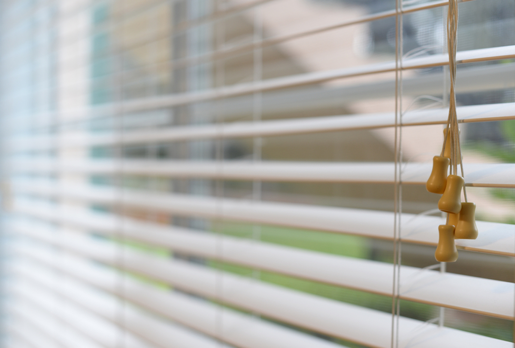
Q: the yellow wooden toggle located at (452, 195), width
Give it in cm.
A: 1.4 cm
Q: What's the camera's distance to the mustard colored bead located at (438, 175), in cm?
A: 38.3 cm
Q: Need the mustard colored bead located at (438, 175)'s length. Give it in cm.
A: 2.9 cm
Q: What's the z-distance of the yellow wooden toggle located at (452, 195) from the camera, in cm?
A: 37.2 cm
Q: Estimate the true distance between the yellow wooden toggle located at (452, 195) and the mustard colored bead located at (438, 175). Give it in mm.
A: 20 mm
